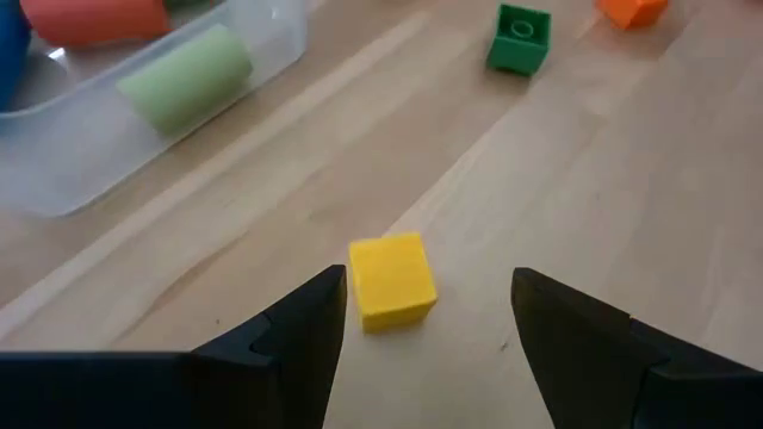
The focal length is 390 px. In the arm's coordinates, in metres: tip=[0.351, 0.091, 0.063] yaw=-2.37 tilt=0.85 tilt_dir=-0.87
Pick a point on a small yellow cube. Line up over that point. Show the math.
Small yellow cube: pixel (390, 280)
Going straight down, the gripper lands at: (400, 327)
Offset right in the image ≈ -0.005 m
Offset up in the image ≈ 0.013 m
Image right, in the arm's axes = (cos(yaw), sin(yaw)) = (cos(-2.37), sin(-2.37)) = (-0.717, -0.697)
Image up, in the arm's axes = (-sin(yaw), cos(yaw)) = (0.697, -0.717)
Move = offset right × image right + offset up × image up = -0.005 × (-0.717, -0.697) + 0.013 × (0.697, -0.717) = (0.013, -0.006) m
Target = tip + move = (0.351, 0.091) + (0.013, -0.006) = (0.364, 0.085) m
Length of the move = √(0.013² + (-0.006)²) = 0.014 m
Lined up before the move (within 0.02 m)? 0.014 < 0.02, so yes
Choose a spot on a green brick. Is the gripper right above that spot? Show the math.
Green brick: pixel (521, 39)
Going straight down, the gripper lands at: (400, 327)
Offset right in the image ≈ 0.074 m
Offset up in the image ≈ 0.164 m
Image right, in the arm's axes = (cos(yaw), sin(yaw)) = (cos(-2.37), sin(-2.37)) = (-0.717, -0.697)
Image up, in the arm's axes = (-sin(yaw), cos(yaw)) = (0.697, -0.717)
Move = offset right × image right + offset up × image up = 0.074 × (-0.717, -0.697) + 0.164 × (0.697, -0.717) = (0.061, -0.169) m
Target = tip + move = (0.351, 0.091) + (0.061, -0.169) = (0.412, -0.078) m
Length of the move = √(0.061² + (-0.169)²) = 0.180 m
Lined up (within 0.02 m)? 0.180 ≥ 0.02, so no
